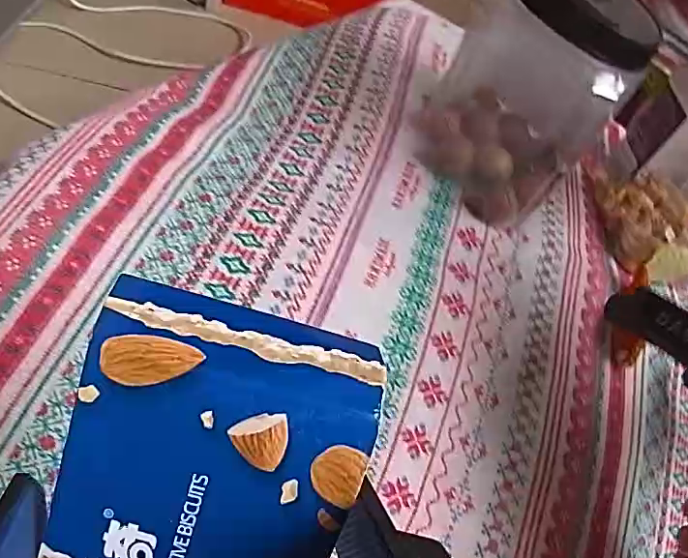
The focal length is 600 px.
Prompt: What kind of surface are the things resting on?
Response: A patterned, striped tablecloth or fabric

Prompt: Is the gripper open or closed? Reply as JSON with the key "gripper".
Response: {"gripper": "open"}

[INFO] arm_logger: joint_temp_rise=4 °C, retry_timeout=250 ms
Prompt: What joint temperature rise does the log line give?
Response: The log line gives a joint temperature rise of 4 °C.

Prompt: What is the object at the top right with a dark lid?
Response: A clear plastic jar

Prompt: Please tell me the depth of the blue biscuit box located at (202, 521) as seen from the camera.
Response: Estimated at 97 mm.

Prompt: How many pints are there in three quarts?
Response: There are six pints in three quarts.

